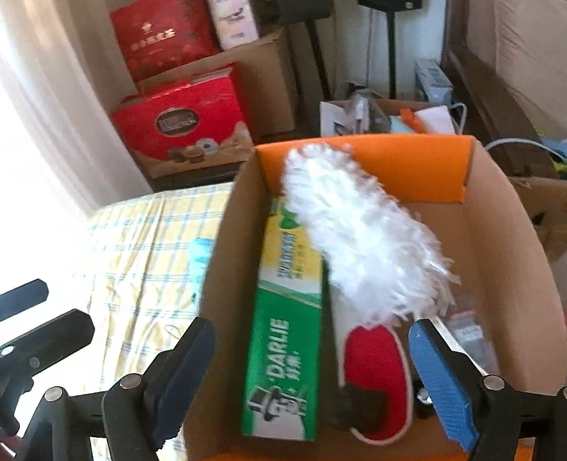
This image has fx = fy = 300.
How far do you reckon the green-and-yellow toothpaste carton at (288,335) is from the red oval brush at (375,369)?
Estimated: 7.5 cm.
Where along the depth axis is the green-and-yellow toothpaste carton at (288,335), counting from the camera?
22.5 cm, roughly.
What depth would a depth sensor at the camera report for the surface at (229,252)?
I'd say 25.1 cm.
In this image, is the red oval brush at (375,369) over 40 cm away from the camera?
Nope.
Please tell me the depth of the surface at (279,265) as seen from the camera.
It's 26.5 cm away.
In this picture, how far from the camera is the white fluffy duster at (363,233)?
Estimated at 21.4 cm.
